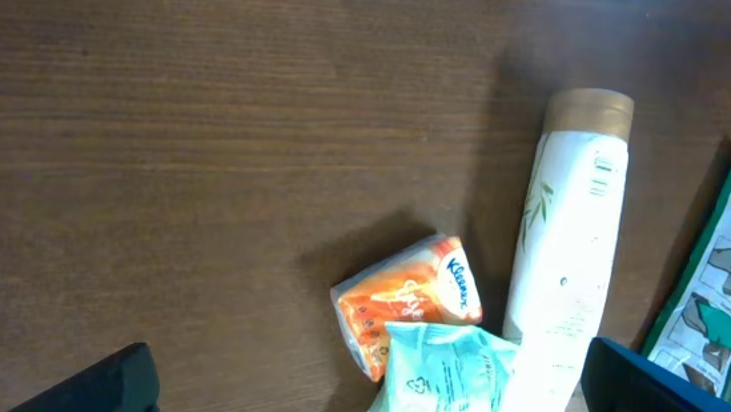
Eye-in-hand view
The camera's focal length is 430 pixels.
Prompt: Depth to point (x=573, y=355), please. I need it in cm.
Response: roughly 25.3 cm

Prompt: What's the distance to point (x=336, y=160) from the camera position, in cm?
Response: roughly 24.3 cm

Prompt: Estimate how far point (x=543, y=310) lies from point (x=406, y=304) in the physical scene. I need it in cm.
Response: roughly 8.4 cm

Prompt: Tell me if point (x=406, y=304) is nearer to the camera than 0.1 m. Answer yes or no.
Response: no

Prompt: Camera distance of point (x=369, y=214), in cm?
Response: roughly 24.8 cm

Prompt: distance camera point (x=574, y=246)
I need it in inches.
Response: roughly 9.6 in

